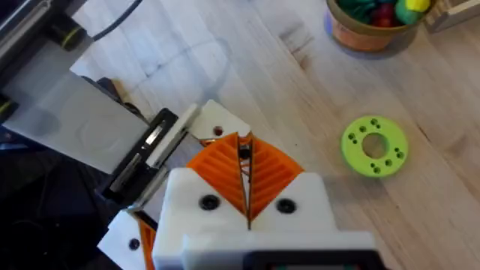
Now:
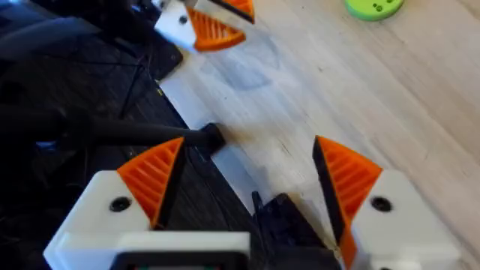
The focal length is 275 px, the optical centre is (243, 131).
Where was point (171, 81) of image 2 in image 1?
hidden
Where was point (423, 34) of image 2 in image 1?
[416, 202]
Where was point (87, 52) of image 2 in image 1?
hidden
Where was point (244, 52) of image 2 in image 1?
hidden
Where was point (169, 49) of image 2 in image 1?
hidden
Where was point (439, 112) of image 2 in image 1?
out of view
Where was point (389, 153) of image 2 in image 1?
out of view
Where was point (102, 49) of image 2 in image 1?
hidden
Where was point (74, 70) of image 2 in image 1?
hidden
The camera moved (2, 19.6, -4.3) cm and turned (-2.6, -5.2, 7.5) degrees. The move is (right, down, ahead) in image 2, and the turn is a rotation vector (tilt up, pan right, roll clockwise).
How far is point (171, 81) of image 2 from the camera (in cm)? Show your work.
Match in image 1: hidden, so can't triangulate
Depth by eye ≈ 50.9 cm
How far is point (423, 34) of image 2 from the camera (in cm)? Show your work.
Match in image 1: (416, 202)
Lens distortion: small
With the camera's turn undone = (416, 202) rotated by (2.6, 5.2, -7.5) degrees = (459, 167)
Shift in y = 167 - 34 = 133 px
Pixels from centre = 167 - 131 = 36 px
Depth = (focal length · move down - pixels from centre · move ahead) / shift = (275 · 19.6 - 36 · (-4.3)) / 133 = (5390 - (-154.8)) / 133 = 5544.8 / 133 = 41.7 cm
